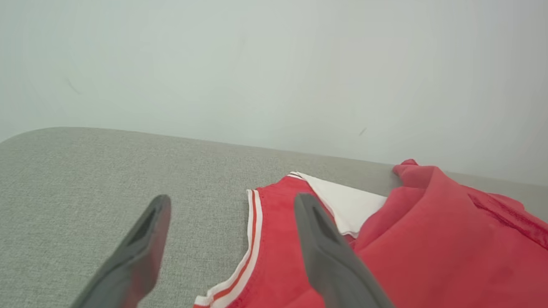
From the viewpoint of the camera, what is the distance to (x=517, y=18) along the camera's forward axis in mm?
611

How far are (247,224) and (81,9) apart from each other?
50.4cm

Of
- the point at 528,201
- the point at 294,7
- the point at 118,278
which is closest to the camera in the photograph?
the point at 118,278

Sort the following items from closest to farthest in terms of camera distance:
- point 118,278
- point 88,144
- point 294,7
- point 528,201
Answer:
point 118,278 → point 88,144 → point 528,201 → point 294,7

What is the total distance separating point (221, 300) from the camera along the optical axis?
0.609 ft

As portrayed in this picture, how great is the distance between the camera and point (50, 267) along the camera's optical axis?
19.1 cm

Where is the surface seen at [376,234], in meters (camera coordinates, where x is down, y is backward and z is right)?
(0.072, -0.278, 0.092)

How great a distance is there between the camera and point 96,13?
0.512 meters

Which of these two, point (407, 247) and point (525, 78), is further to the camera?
point (525, 78)

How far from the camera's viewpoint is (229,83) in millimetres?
589

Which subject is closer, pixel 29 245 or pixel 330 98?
pixel 29 245

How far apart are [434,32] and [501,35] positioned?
0.420 ft

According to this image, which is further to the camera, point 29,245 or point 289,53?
point 289,53

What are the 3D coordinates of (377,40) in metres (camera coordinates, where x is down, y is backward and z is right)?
(-0.200, -0.596, 0.182)

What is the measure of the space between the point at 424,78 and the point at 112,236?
61.6cm

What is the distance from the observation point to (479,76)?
64.6 cm

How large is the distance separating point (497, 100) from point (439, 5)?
231mm

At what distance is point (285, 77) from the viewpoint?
1.965 feet

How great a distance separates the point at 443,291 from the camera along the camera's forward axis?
9.32 inches

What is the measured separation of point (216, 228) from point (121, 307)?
0.199 m

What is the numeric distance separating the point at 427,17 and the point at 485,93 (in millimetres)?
201

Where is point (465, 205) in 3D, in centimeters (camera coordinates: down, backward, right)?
(4.9, -30.2, 17.8)

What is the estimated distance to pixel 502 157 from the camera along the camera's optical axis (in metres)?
0.724
